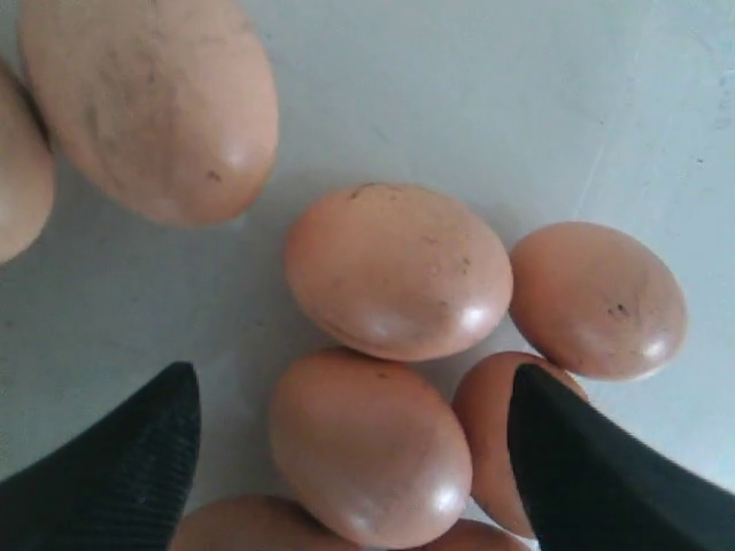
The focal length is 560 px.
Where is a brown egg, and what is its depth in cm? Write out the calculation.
Location: (371, 452)
Endpoints: (289, 368), (448, 527)
Apparent size = √((448 - 289)² + (527 - 368)²) = 225 px
Real size ≈ 5.1 cm
Depth = focal length × real size / apparent size = 560 × 5.1 / 225 = 12.7 cm
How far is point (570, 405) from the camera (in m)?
0.096
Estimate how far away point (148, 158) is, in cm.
9.6
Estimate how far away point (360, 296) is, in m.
0.119
